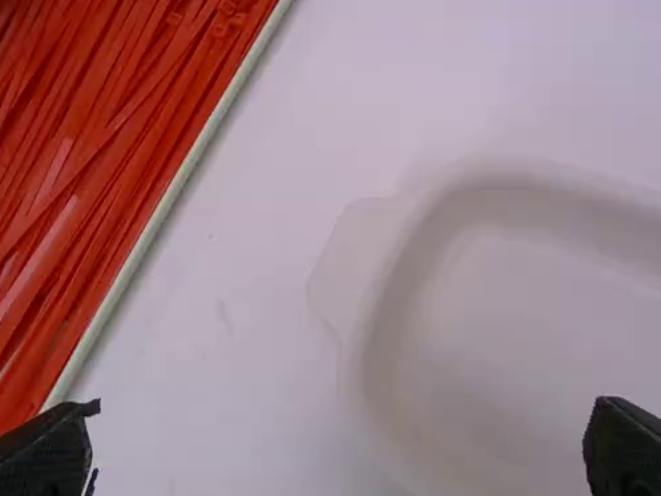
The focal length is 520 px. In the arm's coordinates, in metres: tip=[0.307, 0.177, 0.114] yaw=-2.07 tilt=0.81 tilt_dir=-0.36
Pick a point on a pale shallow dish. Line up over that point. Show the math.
Pale shallow dish: pixel (536, 313)
Where the gripper would land: (387, 428)
Gap right in the image ≈ 0.068 m
Gap up in the image ≈ 0.050 m
Image right, in the arm's axes = (cos(yaw), sin(yaw)) = (cos(-2.07), sin(-2.07)) = (-0.479, -0.878)
Image up, in the arm's axes = (-sin(yaw), cos(yaw)) = (0.878, -0.479)
Move = gap right · image right + gap up · image up = 0.068 · (-0.479, -0.878) + 0.050 · (0.878, -0.479) = (0.011, -0.084) m
Goal = tip + move = (0.307, 0.177) + (0.011, -0.084) = (0.318, 0.093) m
Length of the move = √(0.011² + (-0.084)²) = 0.085 m
Lined up to begin with (within 0.02 m)? 0.085 ≥ 0.02, so no
